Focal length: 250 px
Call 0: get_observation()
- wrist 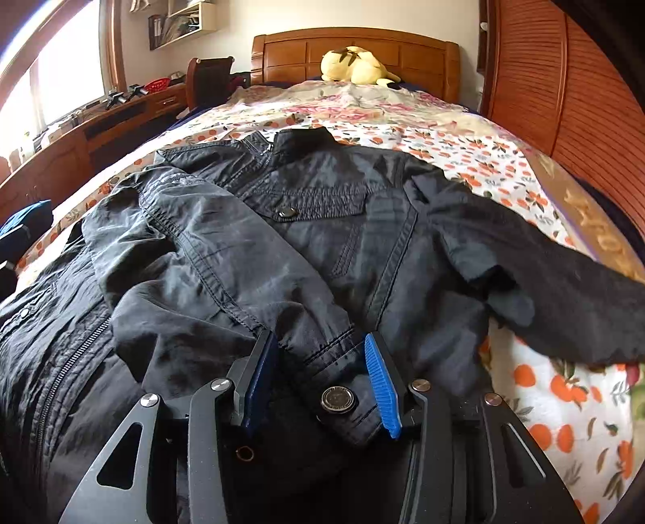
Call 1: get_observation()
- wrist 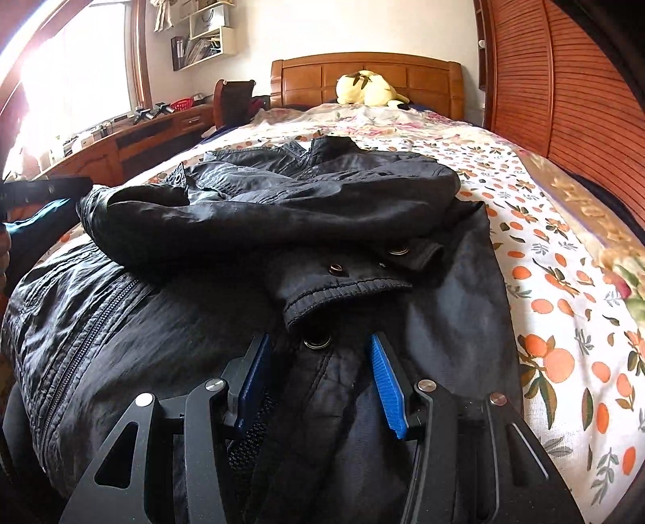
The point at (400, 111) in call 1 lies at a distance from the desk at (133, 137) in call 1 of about 1.59 m.
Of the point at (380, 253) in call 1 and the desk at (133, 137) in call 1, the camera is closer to the point at (380, 253) in call 1.
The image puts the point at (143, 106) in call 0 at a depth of 0.99 m.
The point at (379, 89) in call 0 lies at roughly 0.98 m from the camera.
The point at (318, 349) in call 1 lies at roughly 0.11 m from the camera.
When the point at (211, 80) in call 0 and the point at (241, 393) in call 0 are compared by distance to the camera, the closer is the point at (241, 393) in call 0.
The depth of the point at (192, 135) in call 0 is 0.48 m.
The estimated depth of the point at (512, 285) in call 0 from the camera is 0.14 m.
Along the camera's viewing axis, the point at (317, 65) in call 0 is 1.21 m out.
